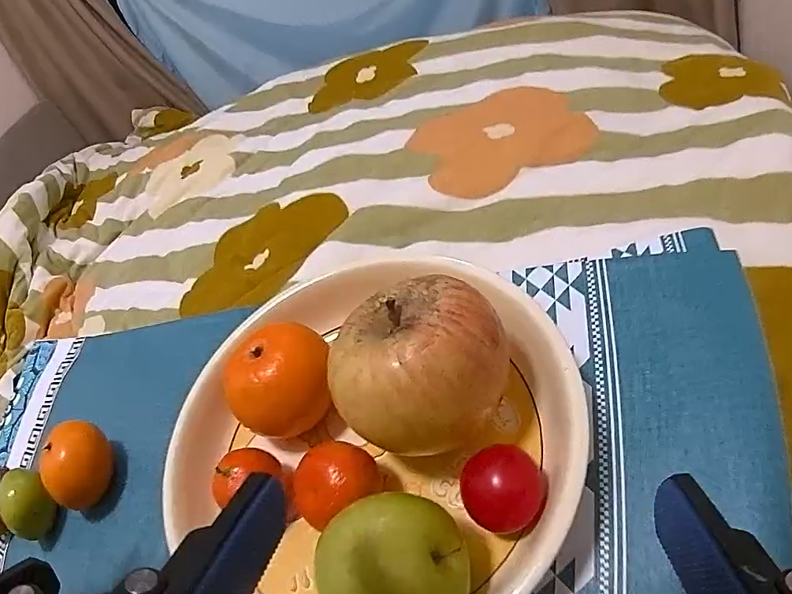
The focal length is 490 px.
Select the object that is smaller in real life: the glossy red fruit at (503, 483) or the green apple at (393, 561).
Answer: The glossy red fruit.
Using the orange at (275, 373) as the baseline, is the green apple at (393, 561) closer to the camera or farther from it?
Answer: Closer.
Picture-wise, does getting the orange at (275, 373) to the glossy red fruit at (503, 483) require moving it down or up?
Answer: Down.
Would the orange at (275, 373) need to be nudged right or left to be horizontally centred in the image?
Answer: Right.
Which way, left or right, should the orange at (275, 373) be dragged across the image to reach the glossy red fruit at (503, 483)?
Answer: Right.
For the orange at (275, 373) to reach the green apple at (393, 561), which vertical direction in the image does it need to move?
Answer: Down.
